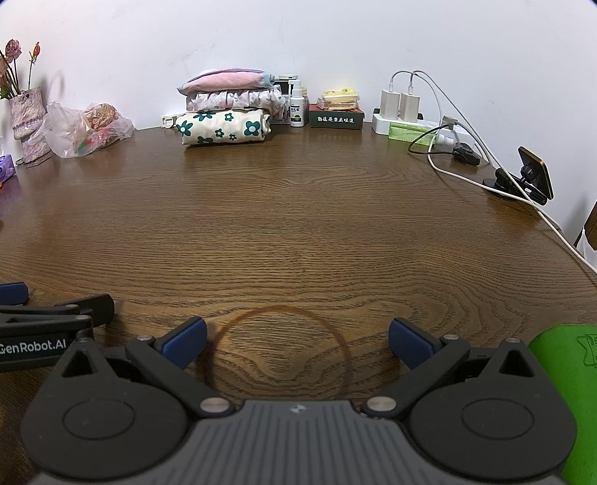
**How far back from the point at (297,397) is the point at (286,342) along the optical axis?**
2.7 centimeters

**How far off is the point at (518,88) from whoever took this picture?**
46.7 centimeters

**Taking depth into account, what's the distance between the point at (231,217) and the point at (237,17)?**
54.5 centimeters

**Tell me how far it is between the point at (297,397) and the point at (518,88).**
79.5 centimeters

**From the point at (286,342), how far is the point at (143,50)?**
77.3 centimeters

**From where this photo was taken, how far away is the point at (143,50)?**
52.5 centimeters

